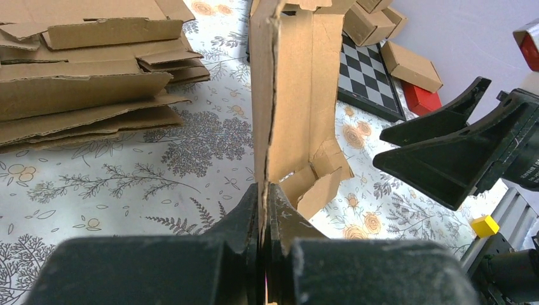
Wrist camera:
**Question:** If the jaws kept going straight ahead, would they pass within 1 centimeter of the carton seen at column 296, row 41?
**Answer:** nope

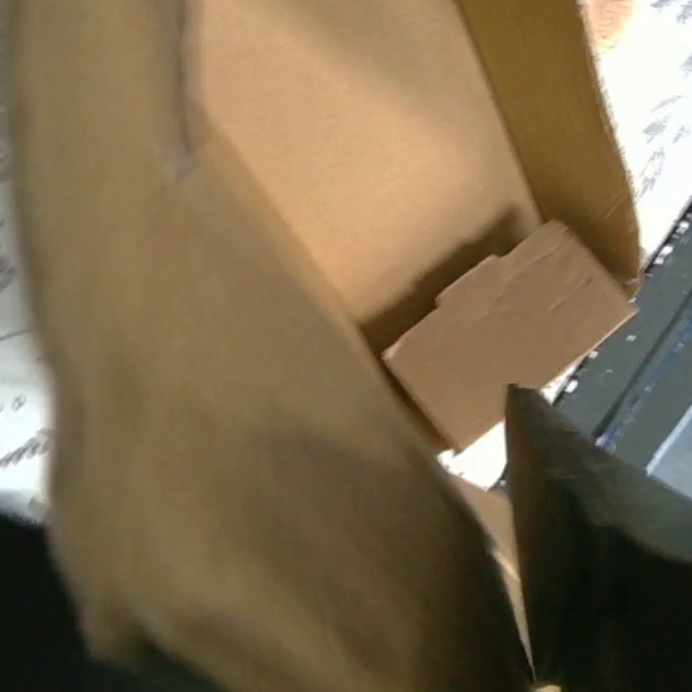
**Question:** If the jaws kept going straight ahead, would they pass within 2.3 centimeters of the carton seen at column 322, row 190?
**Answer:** nope

